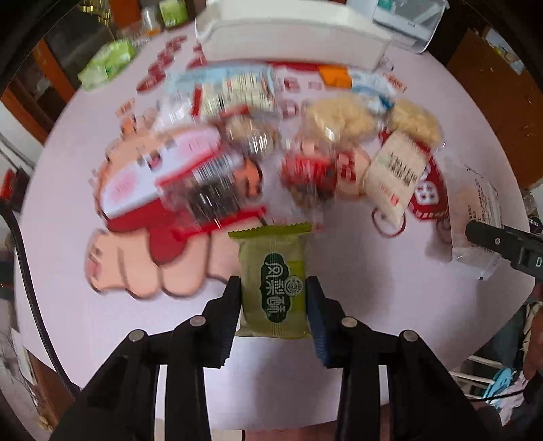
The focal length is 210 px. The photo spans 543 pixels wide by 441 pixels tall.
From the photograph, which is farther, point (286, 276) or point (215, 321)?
point (286, 276)

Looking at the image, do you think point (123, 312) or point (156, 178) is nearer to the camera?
point (123, 312)

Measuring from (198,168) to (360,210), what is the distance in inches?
6.44

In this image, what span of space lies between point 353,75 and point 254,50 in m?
0.15

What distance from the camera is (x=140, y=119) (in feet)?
0.71

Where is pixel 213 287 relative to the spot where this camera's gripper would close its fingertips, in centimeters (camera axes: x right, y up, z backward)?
(-4.6, -1.3, -3.3)

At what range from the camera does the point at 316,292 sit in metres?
0.10

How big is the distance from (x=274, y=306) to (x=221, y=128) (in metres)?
0.20

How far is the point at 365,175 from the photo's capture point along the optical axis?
0.18m

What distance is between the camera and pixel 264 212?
181 mm

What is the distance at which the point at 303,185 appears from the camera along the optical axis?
0.16 meters

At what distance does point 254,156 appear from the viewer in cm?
17.9

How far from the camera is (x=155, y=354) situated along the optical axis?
6.0 centimetres

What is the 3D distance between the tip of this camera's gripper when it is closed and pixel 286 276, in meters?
0.03

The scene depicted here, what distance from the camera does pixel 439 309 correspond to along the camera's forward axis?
15.9 centimetres

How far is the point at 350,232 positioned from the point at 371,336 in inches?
5.00

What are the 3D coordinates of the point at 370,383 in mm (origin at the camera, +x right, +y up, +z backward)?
(30, -45, -44)

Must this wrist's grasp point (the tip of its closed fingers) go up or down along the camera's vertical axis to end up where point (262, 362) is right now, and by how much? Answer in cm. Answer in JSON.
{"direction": "down", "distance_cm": 7.4}

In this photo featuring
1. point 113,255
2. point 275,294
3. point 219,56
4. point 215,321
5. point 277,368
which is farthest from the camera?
point 219,56

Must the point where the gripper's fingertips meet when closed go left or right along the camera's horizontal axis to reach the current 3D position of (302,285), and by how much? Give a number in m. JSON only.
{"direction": "right", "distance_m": 0.018}

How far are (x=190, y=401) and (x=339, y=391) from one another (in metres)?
0.16

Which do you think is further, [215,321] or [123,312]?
[123,312]

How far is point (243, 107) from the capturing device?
0.17 meters

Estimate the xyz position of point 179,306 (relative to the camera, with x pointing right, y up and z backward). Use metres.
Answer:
(-0.077, -0.065, -0.158)

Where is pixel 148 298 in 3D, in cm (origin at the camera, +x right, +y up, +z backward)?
(-11.0, -6.2, -15.9)

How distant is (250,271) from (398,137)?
22.9 cm

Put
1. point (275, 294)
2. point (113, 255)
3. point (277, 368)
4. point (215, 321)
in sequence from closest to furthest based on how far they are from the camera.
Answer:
point (215, 321) → point (275, 294) → point (277, 368) → point (113, 255)
